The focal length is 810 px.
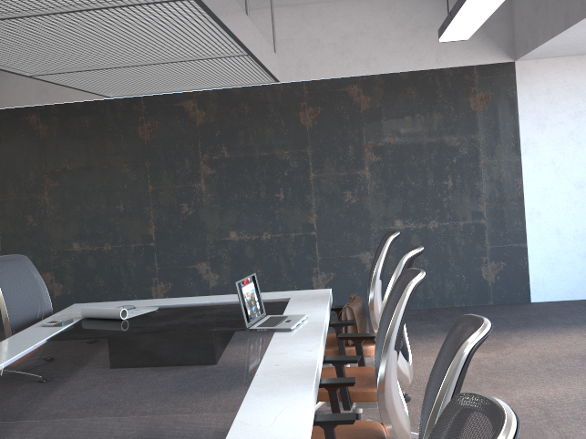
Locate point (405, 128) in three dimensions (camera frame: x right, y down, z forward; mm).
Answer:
(1190, -967, 8646)

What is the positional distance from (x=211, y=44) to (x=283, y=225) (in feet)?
15.5

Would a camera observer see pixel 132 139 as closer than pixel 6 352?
No

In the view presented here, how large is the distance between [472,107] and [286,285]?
2.75 meters

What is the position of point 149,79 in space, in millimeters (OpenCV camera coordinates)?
(-997, -968, 5531)

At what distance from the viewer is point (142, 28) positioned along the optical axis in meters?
3.60

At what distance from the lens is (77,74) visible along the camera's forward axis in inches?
194

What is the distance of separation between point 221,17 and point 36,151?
6.06 meters

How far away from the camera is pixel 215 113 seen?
28.8 feet

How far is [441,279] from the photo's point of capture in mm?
8733

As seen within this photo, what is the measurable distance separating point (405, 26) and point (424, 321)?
3.08 meters

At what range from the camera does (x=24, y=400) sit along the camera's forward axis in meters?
3.38

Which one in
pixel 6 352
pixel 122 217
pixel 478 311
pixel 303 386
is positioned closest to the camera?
pixel 303 386

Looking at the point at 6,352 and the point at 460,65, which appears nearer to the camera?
the point at 6,352

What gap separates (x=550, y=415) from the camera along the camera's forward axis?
504cm

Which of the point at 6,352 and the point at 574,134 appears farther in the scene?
the point at 574,134

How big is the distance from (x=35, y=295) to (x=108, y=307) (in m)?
0.56

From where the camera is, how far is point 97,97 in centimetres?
887

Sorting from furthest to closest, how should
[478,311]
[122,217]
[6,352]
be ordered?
[122,217]
[478,311]
[6,352]

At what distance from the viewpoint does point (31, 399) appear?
3.39m

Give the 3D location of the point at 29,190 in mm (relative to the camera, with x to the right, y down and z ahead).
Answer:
(-2978, -324, 9007)

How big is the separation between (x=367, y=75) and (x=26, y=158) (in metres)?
3.91

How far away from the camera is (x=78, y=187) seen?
897 centimetres
